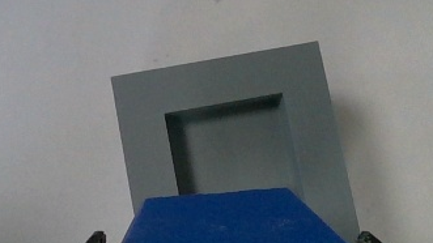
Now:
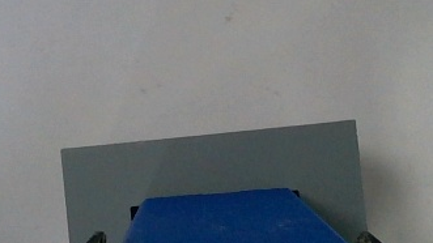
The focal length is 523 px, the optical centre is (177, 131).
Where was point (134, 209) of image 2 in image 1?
[168, 112]
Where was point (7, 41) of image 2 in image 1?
[45, 29]
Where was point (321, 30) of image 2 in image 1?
[290, 4]
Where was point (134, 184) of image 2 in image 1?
[166, 95]
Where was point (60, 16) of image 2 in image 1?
[86, 7]
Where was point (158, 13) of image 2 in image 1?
[163, 0]
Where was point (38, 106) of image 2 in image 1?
[73, 78]
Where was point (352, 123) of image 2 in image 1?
[316, 40]
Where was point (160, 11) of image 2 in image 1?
out of view
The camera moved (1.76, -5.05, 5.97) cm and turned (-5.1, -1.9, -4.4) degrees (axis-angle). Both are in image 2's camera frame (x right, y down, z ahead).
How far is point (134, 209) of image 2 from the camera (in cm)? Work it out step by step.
In image 1: (168, 112)
Lens distortion: small
Corrected for the turn = (168, 112) rotated by (5.1, 1.9, 4.4) degrees = (189, 65)
Disparity in y = 65 − 209 = -144 px
Pixels from centre = 65 − 131 = -66 px
Depth = (focal length × move down − pixels from centre × move ahead) / disparity = (523 × (-5.05) − (-66) × 5.97) / (-144) = (-2641.15 − (-394.02)) / (-144) = -2247.13 / (-144) = 15.6 cm
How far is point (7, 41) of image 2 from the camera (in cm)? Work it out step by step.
In image 1: (45, 29)
Lens distortion: small
Corrected for the turn = (45, 29) rotated by (5.1, 1.9, 4.4) degrees = (71, -29)
Disparity in y = -29 − 41 = -70 px
Pixels from centre = -29 − 131 = -160 px
Depth = (focal length × move down − pixels from centre × move ahead) / disparity = (523 × (-5.05) − (-160) × 5.97) / (-70) = (-2641.15 − (-955.2)) / (-70) = -1685.95 / (-70) = 24.1 cm
